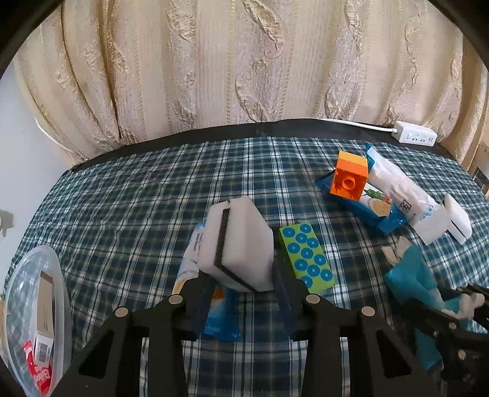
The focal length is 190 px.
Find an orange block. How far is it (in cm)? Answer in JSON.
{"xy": [350, 177], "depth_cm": 15.0}
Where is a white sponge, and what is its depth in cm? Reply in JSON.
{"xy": [241, 266], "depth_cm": 9.1}
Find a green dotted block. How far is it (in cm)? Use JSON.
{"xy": [299, 240], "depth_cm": 14.7}
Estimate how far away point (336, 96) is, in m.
0.278
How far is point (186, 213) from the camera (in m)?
0.198
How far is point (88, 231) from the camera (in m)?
0.192
